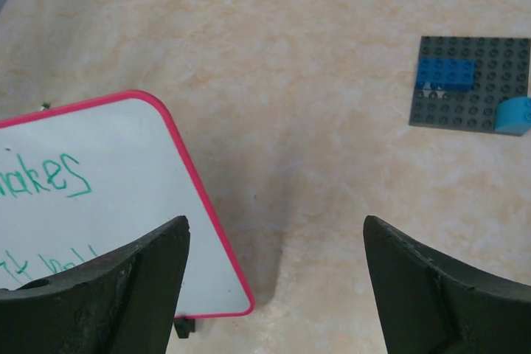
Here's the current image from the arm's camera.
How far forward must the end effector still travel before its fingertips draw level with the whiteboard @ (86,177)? about 108 millimetres
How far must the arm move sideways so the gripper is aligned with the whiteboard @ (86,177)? 177 millimetres to the left
